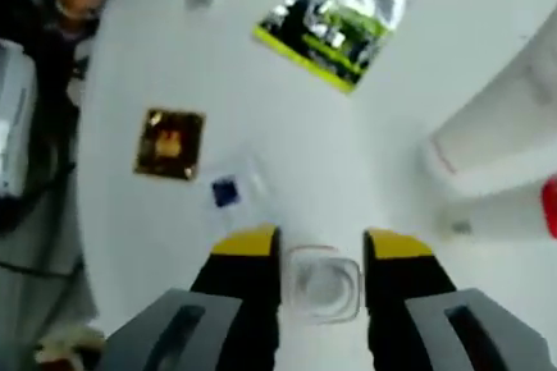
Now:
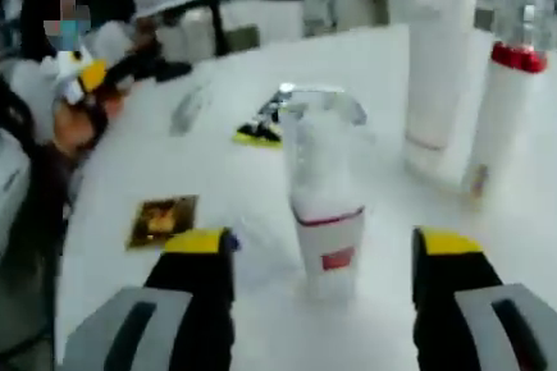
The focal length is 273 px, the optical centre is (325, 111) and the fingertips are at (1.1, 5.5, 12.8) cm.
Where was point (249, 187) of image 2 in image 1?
[258, 118]
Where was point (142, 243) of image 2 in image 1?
[151, 172]
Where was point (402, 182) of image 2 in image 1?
[405, 175]
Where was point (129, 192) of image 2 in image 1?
[137, 94]
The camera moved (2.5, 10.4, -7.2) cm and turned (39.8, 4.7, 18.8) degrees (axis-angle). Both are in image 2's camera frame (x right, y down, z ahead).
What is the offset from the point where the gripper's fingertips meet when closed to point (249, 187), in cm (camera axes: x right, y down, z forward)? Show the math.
In image 1: (258, 118)
Lens distortion: small
Corrected for the turn = (258, 118) rotated by (-39.8, -4.7, -18.8) degrees = (252, 391)
Shift in y = 391 - 187 = 204 px
Pixels from centre = 391 - 111 = 280 px
Depth = (focal length * move down - pixels from centre * move ahead) / shift = (273 * 10.4 - 280 * (-7.2)) / 204 = (2839.2 - (-2016)) / 204 = 4855.2 / 204 = 23.8 cm
Right of the camera ~ -7.0 cm
Down from the camera ~ 7.0 cm
From the fingertips = (right, down, depth) - fingertips = (-7.0, 7.0, 23.8) - (1.1, 5.5, 12.8) = (-8.1, 1.5, 11.0) cm
Between the fingers? no
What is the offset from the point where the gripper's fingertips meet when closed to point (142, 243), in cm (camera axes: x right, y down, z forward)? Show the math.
In image 1: (151, 172)
Lens distortion: noticeable, but triangulation still works here
Corrected for the turn = (151, 172) rotated by (-39.8, -4.7, -18.8) degrees = (61, 628)
Shift in y = 628 - 243 = 385 px
Pixels from centre = 628 - 111 = 517 px
Depth = (focal length * move down - pixels from centre * move ahead) / shift = (273 * 10.4 - 517 * (-7.2)) / 385 = (2839.2 - (-3722.4)) / 385 = 6561.6 / 385 = 17.0 cm
Right of the camera ~ -15.3 cm
Down from the camera ~ 11.0 cm
From the fingertips = (right, down, depth) - fingertips = (-15.3, 11.0, 17.0) - (1.1, 5.5, 12.8) = (-16.4, 5.5, 4.2) cm
Between the fingers? no
